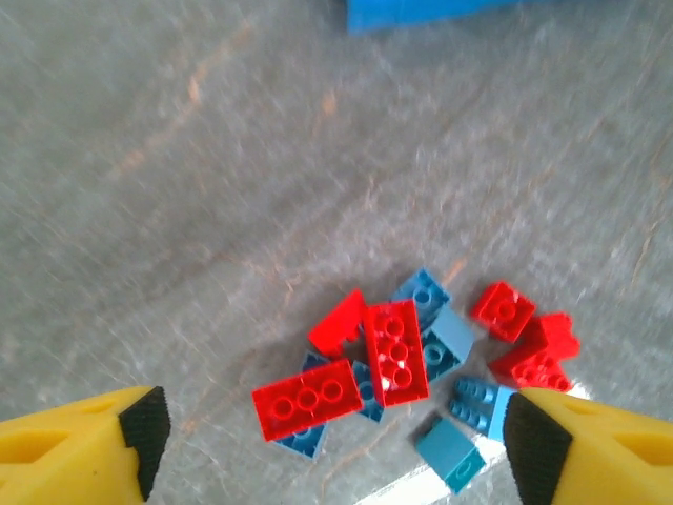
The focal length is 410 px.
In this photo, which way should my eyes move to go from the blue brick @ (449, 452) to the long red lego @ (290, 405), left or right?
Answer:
Left.
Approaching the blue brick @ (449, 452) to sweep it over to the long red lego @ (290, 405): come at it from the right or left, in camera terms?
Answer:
Right.
